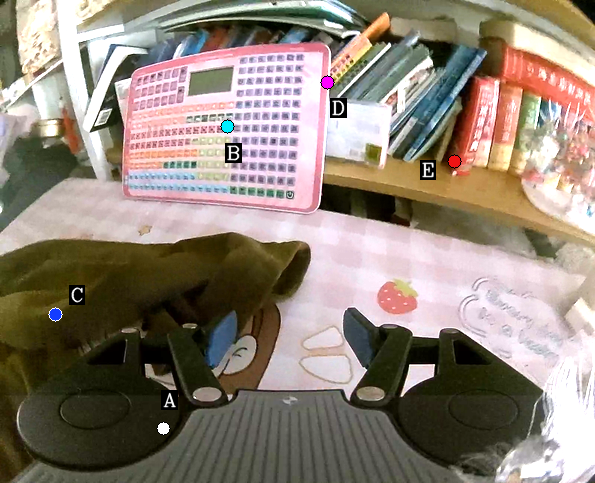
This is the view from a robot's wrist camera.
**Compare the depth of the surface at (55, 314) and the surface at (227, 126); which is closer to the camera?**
the surface at (55, 314)

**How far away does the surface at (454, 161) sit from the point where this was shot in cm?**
approx. 31.4 centimetres

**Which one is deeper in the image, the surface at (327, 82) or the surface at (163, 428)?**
the surface at (327, 82)

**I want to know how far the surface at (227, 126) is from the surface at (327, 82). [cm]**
approx. 13.5 centimetres

